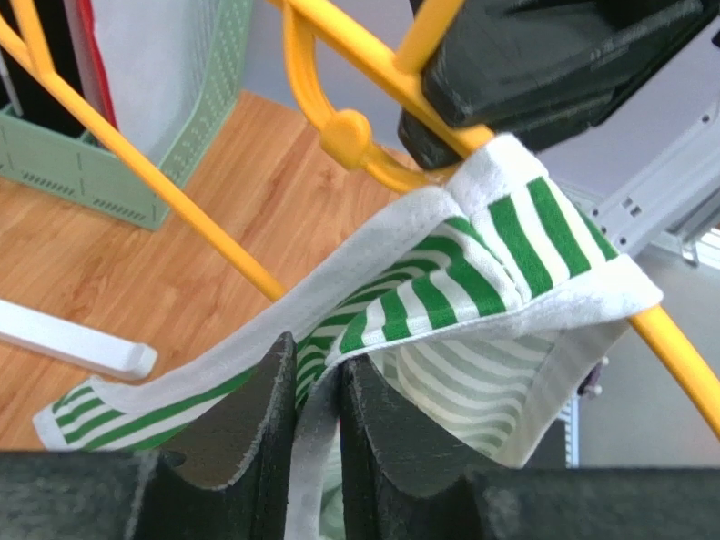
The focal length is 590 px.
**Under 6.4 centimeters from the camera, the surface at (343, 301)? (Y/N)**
N

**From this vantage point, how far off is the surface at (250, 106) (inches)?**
31.3 inches

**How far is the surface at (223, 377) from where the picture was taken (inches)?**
7.0 inches

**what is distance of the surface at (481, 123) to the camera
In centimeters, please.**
13.0 centimeters

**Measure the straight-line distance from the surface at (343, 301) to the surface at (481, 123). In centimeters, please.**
5.6 centimeters

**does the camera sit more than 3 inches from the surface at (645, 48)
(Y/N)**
Y

